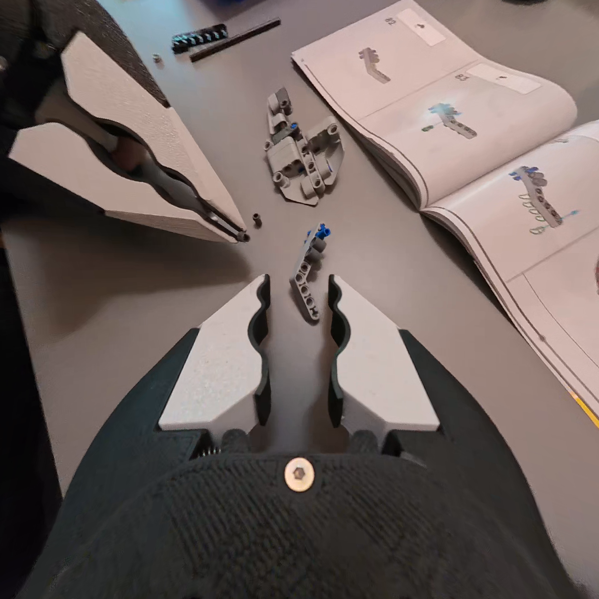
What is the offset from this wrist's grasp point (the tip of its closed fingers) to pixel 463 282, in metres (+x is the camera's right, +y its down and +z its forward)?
(0.104, 0.003, 0.008)

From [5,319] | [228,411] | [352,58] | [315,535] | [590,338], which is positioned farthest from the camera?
[352,58]

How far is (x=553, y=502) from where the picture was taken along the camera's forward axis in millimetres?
124

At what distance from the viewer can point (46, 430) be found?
16.7 centimetres

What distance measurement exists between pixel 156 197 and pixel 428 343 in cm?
17.1

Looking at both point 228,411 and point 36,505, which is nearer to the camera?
point 228,411

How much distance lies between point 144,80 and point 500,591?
19.2 cm

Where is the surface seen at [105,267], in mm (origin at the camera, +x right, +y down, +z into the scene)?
(-148, -25, 192)

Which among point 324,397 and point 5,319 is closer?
point 324,397

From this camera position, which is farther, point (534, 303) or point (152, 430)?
point (534, 303)

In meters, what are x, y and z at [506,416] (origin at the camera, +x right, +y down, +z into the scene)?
(0.113, 0.064, 0.137)

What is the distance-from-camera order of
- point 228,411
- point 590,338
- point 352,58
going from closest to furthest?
point 228,411 < point 590,338 < point 352,58

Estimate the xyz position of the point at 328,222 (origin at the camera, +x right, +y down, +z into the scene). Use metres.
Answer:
(0.021, -0.056, 0.183)

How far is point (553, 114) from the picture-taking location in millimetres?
171

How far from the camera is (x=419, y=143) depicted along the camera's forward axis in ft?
0.566

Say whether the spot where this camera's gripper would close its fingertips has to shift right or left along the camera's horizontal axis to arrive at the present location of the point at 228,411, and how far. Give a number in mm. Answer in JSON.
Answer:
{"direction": "left", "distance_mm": 18}

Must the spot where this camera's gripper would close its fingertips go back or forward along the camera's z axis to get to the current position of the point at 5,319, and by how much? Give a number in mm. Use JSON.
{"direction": "forward", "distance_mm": 32}

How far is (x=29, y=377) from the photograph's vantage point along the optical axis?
0.175 m

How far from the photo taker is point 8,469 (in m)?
0.145

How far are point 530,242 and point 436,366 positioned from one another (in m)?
0.132

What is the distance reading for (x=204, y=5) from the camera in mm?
269

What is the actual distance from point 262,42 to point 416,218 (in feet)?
0.771

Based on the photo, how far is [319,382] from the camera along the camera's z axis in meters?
0.153

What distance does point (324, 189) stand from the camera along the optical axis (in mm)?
184

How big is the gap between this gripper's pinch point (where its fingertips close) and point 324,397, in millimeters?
74

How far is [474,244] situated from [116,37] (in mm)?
206

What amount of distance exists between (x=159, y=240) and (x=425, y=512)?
0.214 m
